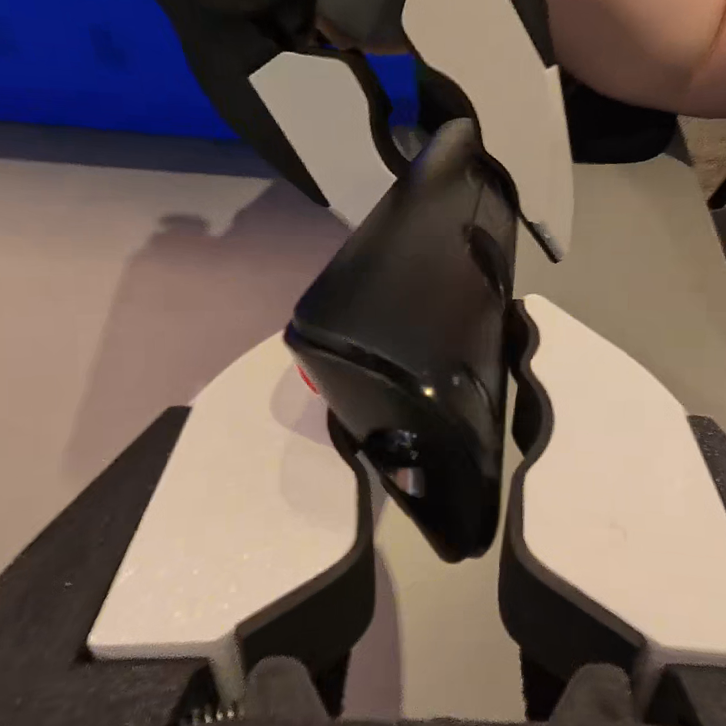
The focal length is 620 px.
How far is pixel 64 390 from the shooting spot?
0.996ft

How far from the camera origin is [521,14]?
14.5 centimetres

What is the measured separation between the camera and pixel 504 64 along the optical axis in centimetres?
15.1

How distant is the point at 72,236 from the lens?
33.6cm

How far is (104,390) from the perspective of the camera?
11.99 inches

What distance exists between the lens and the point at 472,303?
9.2 cm

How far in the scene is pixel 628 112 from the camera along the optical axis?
1.248 ft

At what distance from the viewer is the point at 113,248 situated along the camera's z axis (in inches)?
13.18

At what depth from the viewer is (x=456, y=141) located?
0.16m
